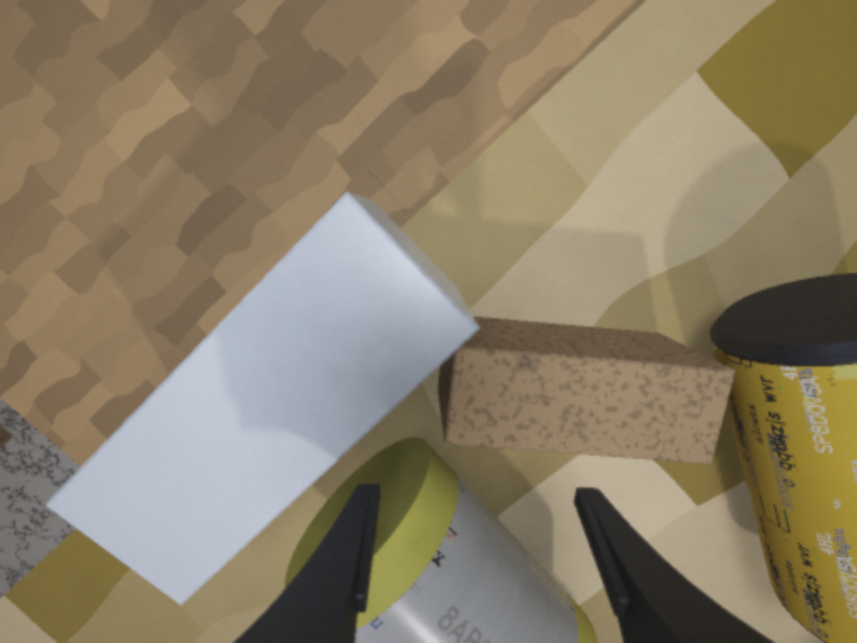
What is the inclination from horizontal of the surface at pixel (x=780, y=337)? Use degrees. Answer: about 90 deg
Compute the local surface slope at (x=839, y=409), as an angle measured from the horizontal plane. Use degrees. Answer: about 40 deg
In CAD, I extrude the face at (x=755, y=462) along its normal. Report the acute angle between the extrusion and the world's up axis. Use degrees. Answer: about 90 deg
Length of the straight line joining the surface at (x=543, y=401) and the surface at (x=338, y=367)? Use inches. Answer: about 2.5 in
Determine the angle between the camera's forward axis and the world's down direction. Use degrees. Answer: about 13 deg
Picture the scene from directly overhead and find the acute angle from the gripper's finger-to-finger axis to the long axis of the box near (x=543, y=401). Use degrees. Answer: about 4 deg
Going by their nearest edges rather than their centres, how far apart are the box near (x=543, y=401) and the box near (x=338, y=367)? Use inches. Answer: about 0.2 in
